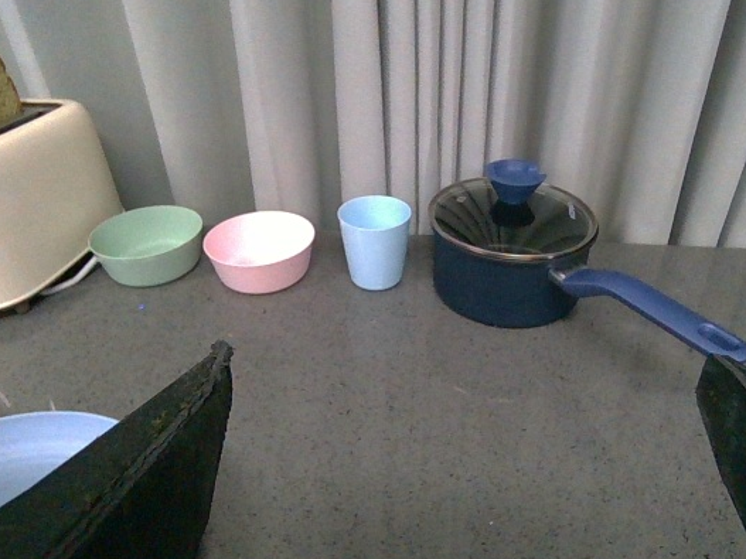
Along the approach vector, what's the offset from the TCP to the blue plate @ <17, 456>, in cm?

around 18.4 cm

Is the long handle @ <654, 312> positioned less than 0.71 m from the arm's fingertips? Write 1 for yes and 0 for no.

1

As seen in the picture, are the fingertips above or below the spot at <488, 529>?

above

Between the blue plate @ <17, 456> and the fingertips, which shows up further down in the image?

the blue plate @ <17, 456>

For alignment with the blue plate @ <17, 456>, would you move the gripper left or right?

left

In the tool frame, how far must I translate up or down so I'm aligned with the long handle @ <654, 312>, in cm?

19.2 cm down

